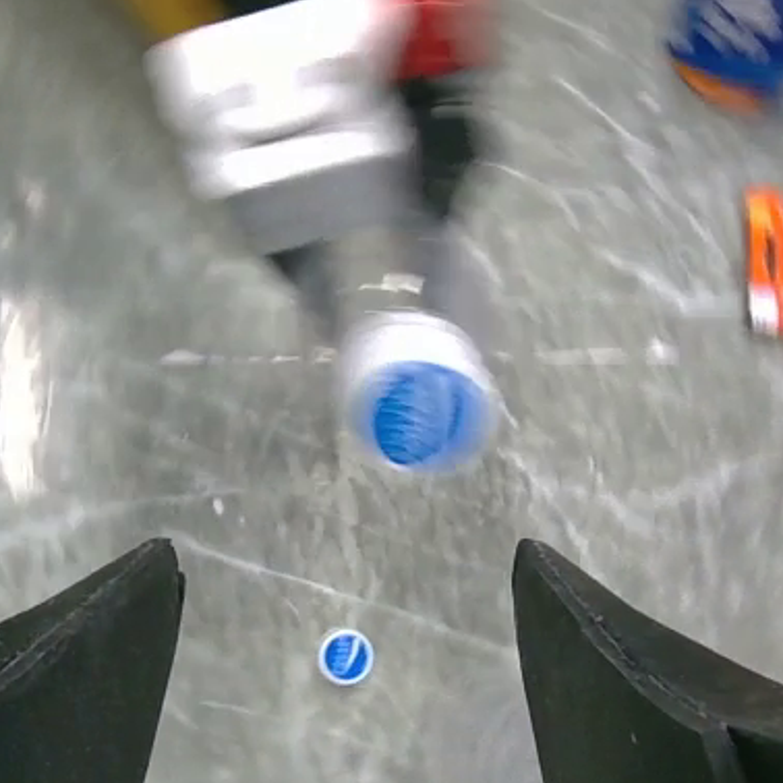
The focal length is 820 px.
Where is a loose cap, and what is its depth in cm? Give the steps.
Position in the image: (349, 659)
Endpoints: (346, 628), (346, 686)
Span in the image = 686 − 628 = 58 px
True span ≈ 3.1 cm
Distance from the camera = focal length × true span / span in the image = 820 × 3.1 / 58 = 43.8 cm
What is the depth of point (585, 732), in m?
0.097
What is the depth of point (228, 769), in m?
0.434
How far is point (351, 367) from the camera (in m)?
0.181
